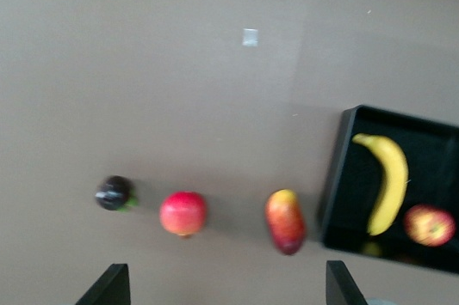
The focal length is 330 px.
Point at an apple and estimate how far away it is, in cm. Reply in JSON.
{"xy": [431, 226], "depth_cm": 57.4}
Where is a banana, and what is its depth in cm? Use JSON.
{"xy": [387, 150], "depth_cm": 58.6}
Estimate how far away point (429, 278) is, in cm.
65.7
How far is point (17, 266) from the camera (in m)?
0.656
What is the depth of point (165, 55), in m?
0.599
